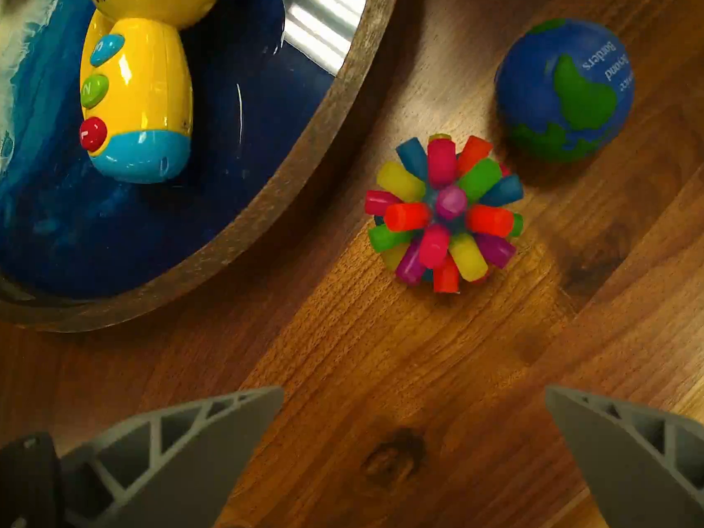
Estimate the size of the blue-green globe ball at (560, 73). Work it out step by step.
Real size: about 6.1 cm
Opposite edges: (546, 22), (584, 156)
Size in the image = sqrt((584 - 546)^2 + (156 - 22)^2) = 139 px
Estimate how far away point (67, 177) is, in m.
0.229
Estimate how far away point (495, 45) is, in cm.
21.4
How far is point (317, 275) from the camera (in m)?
0.236
